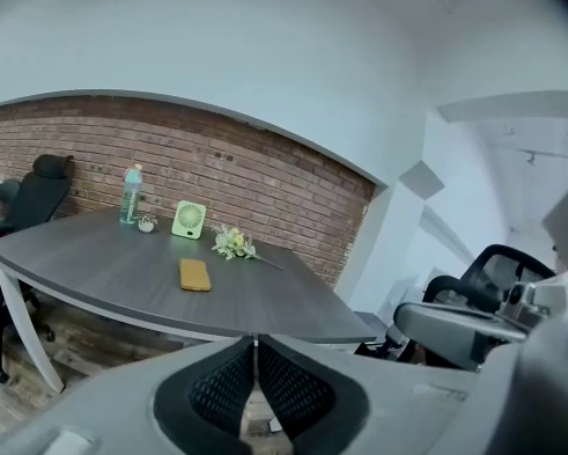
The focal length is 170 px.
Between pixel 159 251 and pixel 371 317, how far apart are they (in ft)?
4.809

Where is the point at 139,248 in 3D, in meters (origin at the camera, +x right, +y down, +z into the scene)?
(-0.480, 0.058, 0.464)

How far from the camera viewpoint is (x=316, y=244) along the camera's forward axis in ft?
4.155

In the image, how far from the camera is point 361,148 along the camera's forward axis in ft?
3.524

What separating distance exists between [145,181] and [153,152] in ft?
0.584

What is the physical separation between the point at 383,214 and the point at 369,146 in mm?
471

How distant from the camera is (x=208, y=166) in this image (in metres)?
0.946

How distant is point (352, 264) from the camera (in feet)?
4.305

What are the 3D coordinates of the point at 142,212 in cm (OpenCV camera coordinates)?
(-84.3, -11.5, 86.0)

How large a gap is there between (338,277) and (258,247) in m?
0.780

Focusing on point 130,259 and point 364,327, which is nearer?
point 130,259

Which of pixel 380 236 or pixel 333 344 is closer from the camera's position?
pixel 333 344

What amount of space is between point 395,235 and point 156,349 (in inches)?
70.96

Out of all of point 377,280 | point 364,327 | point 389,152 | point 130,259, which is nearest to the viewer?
point 130,259

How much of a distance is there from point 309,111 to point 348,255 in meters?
1.051

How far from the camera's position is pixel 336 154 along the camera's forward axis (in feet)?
3.426

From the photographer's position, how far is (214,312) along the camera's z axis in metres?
0.334

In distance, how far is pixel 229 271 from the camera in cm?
56.0

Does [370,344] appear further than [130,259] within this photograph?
Yes

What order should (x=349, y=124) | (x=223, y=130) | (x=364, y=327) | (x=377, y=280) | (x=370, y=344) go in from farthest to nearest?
(x=377, y=280) → (x=349, y=124) → (x=223, y=130) → (x=370, y=344) → (x=364, y=327)

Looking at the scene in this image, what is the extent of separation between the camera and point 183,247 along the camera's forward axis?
60.9 cm

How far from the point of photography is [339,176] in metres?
1.218

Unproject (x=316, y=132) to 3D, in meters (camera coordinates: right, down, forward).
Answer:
(0.194, -0.549, 0.970)
